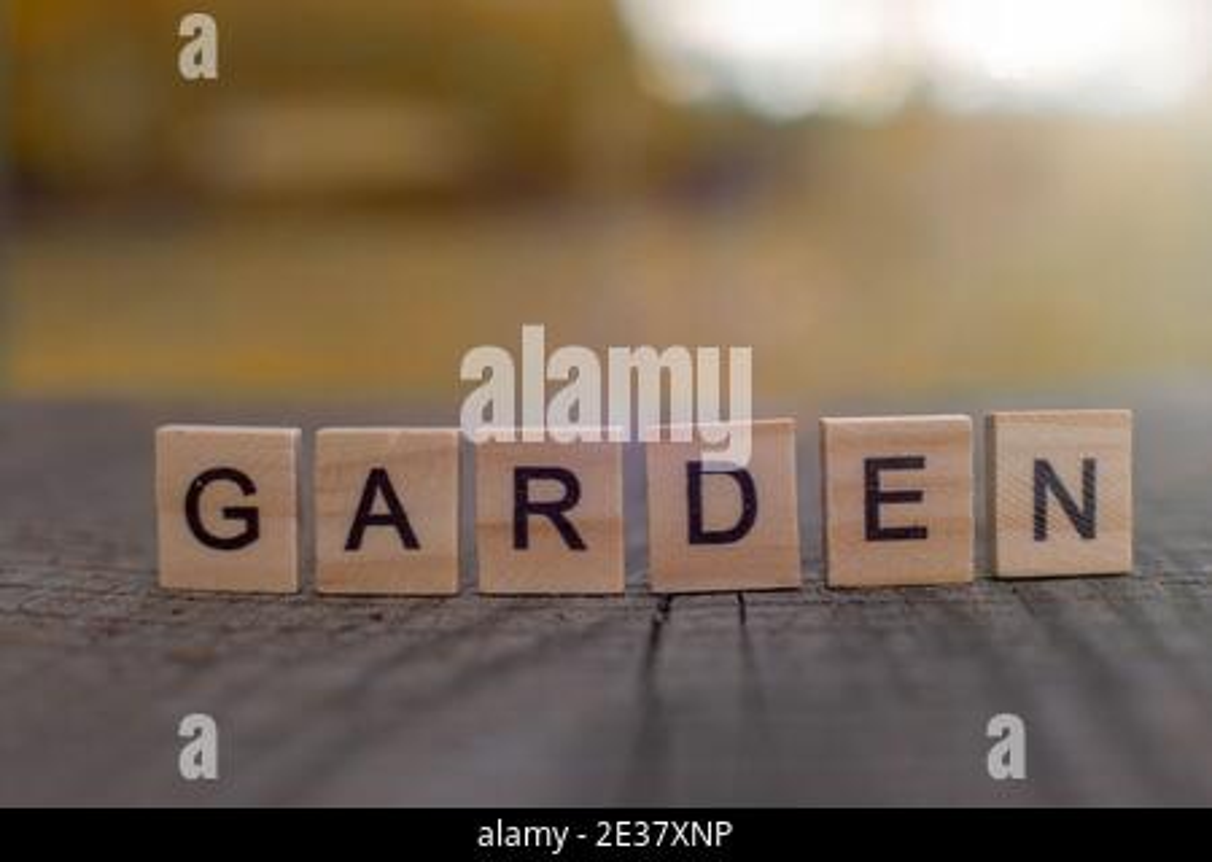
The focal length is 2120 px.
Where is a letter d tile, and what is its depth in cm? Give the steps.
Location: (723, 513)
Endpoints: (701, 591), (752, 424)
Span in the image = sqrt((752 - 701)**2 + (591 - 424)**2) = 175 px
True span ~ 2.1 cm
Distance from the camera = focal length * true span / span in the image = 2120 * 2.1 / 175 = 25.4 cm
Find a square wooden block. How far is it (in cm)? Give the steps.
Location: (898, 502)
Endpoints: (895, 585), (900, 418)
Span in the image = sqrt((900 - 895)**2 + (585 - 418)**2) = 167 px
True span ~ 2.0 cm
Distance from the camera = focal length * true span / span in the image = 2120 * 2.0 / 167 = 25.4 cm
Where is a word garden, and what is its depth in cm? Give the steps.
Location: (682, 491)
Endpoints: (165, 515), (1127, 499)
Span in the image = sqrt((1127 - 165)**2 + (515 - 499)**2) = 962 px
True span ~ 11.6 cm
Distance from the camera = focal length * true span / span in the image = 2120 * 11.6 / 962 = 25.6 cm
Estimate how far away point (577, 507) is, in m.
0.253
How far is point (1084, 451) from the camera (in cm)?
26.0
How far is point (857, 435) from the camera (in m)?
0.256
